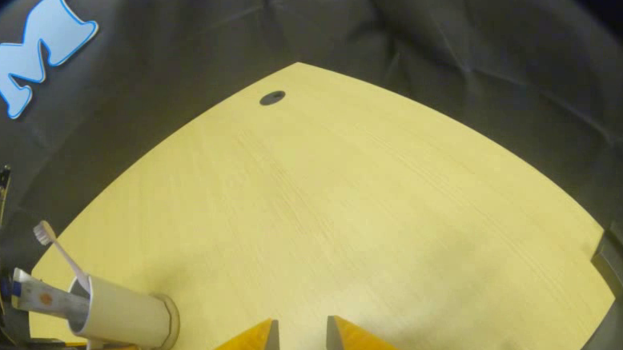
Looking through the camera, the cup at pixel (123, 314) is about 156 mm away.
From the camera's viewpoint, the closer of the yellow wooden desktop at pixel (343, 222) and the spot at pixel (317, 51) is the yellow wooden desktop at pixel (343, 222).
Between the round coaster at pixel (174, 322) and the spot at pixel (146, 180), the one closer to the camera is the round coaster at pixel (174, 322).
Of the two, the spot at pixel (400, 102) and the spot at pixel (368, 346), the one nearest the camera is the spot at pixel (368, 346).
Going straight from the yellow wooden desktop at pixel (343, 222) to the cup at pixel (123, 314) covers 234 mm.
The spot at pixel (215, 244) is at a depth of 280 mm.
